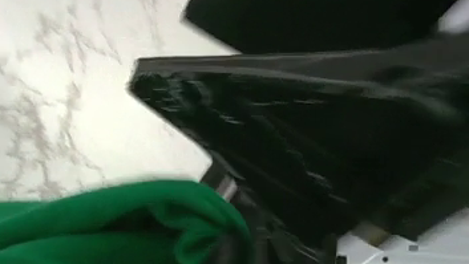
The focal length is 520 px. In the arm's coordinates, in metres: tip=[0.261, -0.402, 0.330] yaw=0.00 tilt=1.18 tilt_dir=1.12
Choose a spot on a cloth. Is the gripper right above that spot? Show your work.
Cloth: pixel (85, 260)
Spot straight below the gripper: (181, 237)
Gap right in the picture ≈ -0.026 m
Gap up in the picture ≈ -0.007 m
Picture right, in the arm's axes = (cos(yaw), sin(yaw)) = (cos(0.00), sin(0.00)) = (1.000, 0.000)
Picture up, in the arm's axes = (-sin(yaw), cos(yaw)) = (0.000, 1.000)
Move = gap right × picture right + gap up × picture up = -0.026 × (1.000, 0.000) + (-0.007) × (0.000, 1.000) = (-0.026, -0.007) m
Goal = tip + move = (0.261, -0.402) + (-0.026, -0.007) = (0.235, -0.409) m
Length of the move = √((-0.026)² + (-0.007)²) = 0.027 m
Lined up (within 0.02 m)? 0.027 ≥ 0.02, so no
